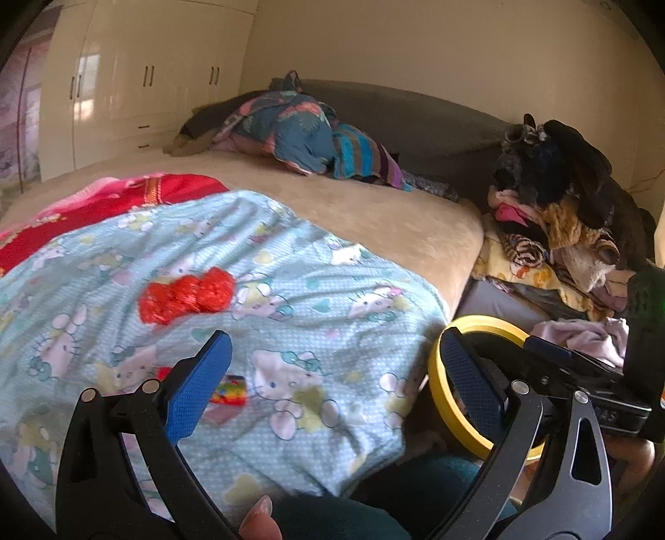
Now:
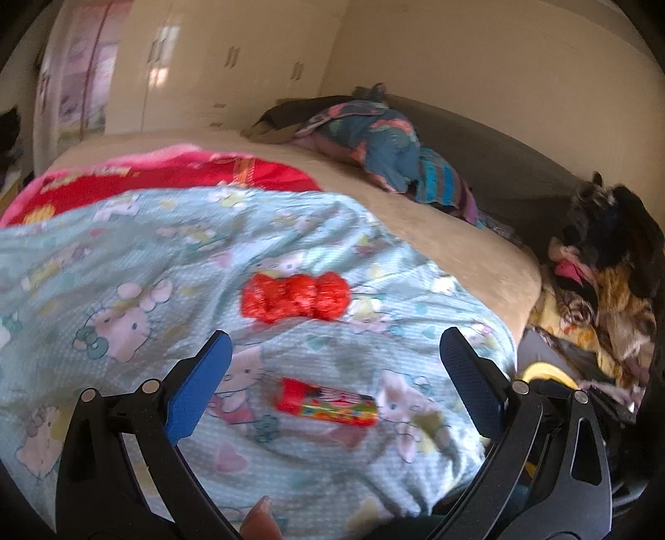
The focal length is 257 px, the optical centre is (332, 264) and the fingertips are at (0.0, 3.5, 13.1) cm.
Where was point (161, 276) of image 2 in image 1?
[78, 303]
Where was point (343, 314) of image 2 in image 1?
[230, 304]
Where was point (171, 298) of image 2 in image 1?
[86, 319]
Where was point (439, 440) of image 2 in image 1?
[327, 415]
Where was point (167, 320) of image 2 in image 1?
[85, 338]
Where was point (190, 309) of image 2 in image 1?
[98, 325]
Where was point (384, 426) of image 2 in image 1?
[261, 404]
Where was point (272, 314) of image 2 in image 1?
[164, 316]
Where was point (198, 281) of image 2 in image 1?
[105, 301]
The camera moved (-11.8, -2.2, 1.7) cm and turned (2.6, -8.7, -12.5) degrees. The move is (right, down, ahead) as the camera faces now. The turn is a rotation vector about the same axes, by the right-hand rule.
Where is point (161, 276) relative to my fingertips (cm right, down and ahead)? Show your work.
Match in image 1: (78, 303)
Lens distortion: too large to triangulate
Depth ≈ 25.2 cm
Right of the camera ≈ -20.1 cm
Down from the camera ≈ 1.3 cm
From the fingertips = (right, down, depth) − fingertips = (-20.1, 1.3, 25.2) − (0.0, 3.5, 13.1) = (-20.1, -2.2, 12.1) cm
Between the fingers? no
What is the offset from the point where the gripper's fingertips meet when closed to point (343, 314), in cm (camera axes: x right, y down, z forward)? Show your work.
Match in image 1: (230, 304)
Lens distortion: too large to triangulate
Depth ≈ 33.0 cm
Right of the camera = (x − centre x) × depth / focal length = (343 − 332) × 33.0 / 257 = 1.4 cm
Down from the camera = (y − centre y) × depth / focal length = (314 − 264) × 33.0 / 257 = 6.4 cm
From the fingertips = (right, down, depth) − fingertips = (1.4, 6.4, 33.0) − (0.0, 3.5, 13.1) = (1.4, 2.9, 19.9) cm
Between the fingers? no
